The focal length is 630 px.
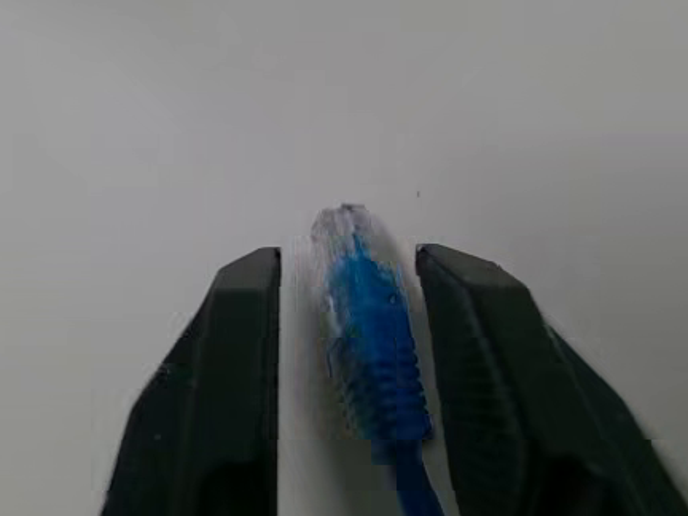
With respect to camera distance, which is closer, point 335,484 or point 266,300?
point 266,300

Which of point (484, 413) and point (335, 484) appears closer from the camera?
point (484, 413)

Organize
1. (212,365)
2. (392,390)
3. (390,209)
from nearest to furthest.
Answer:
(212,365) → (392,390) → (390,209)

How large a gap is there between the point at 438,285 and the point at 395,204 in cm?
3.7

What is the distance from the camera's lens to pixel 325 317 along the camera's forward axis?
0.341 feet

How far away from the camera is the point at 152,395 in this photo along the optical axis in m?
0.07

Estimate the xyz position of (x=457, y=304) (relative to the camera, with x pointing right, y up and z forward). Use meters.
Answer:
(0.014, -0.006, 0.080)

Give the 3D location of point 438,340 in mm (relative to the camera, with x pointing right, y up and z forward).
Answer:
(13, -11, 90)

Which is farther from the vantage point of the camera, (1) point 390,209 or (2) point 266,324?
(1) point 390,209

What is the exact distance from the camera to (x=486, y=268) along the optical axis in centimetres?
8.8

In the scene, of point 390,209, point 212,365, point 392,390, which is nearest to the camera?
point 212,365

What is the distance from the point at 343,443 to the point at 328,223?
0.04 m

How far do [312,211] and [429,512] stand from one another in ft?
0.19

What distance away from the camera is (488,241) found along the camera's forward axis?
118 mm

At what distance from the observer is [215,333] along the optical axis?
7.2 cm

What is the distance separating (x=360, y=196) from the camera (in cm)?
12.3

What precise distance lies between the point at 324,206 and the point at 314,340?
2.6 cm

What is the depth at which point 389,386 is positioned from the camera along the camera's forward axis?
9.2cm

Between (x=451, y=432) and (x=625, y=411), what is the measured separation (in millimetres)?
23

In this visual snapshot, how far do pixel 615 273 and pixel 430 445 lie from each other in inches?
1.74

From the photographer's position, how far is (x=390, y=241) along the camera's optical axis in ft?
0.39

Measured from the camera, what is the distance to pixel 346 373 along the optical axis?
97mm

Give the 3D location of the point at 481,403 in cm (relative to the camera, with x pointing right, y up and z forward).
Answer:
(1.5, -1.6, 7.2)
